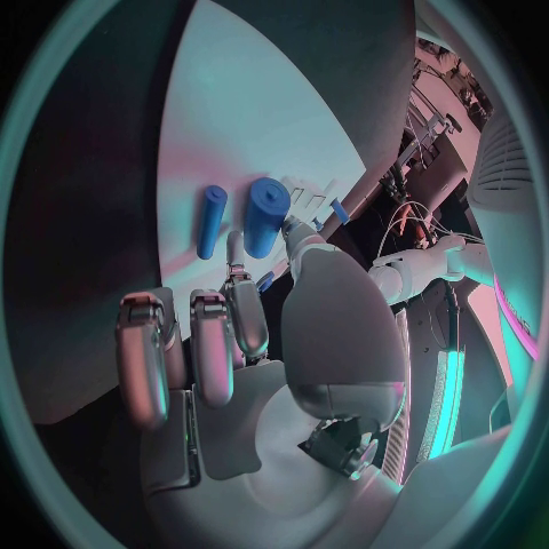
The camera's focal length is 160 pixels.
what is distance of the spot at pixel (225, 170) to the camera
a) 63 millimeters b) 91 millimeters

b

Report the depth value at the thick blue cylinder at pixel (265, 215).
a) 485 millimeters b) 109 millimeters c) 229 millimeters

b

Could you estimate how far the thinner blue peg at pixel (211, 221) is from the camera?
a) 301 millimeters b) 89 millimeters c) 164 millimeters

b

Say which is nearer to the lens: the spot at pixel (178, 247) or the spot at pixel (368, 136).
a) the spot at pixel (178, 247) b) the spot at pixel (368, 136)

a

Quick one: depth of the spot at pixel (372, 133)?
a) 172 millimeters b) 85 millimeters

a

